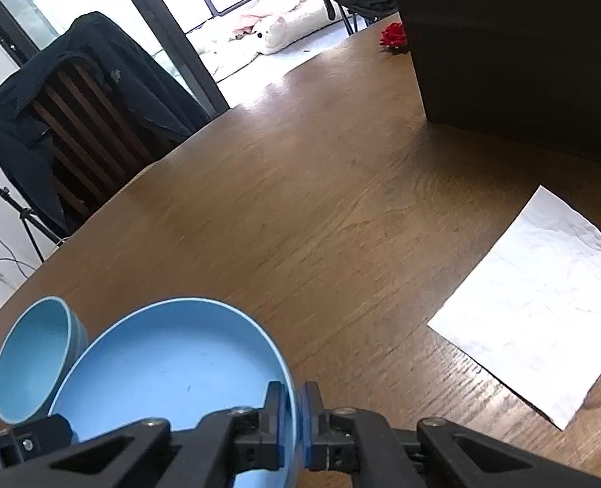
Is the point at (229, 83) nearer than 4 m to the camera or not?
Answer: Yes.
Work out how far the point at (170, 269) is from the camera's viewpoint. In meters, please.
Answer: 0.441 m.
what depth is the point at (301, 211) at
In meters, please.
Answer: 0.420 m.
How far into the scene is the point at (341, 416), counting from the camera? In meters, please.
Answer: 0.095 m.
Can you tell me which is farther away, the point at (373, 223) or the point at (560, 48)?
Answer: The point at (373, 223).
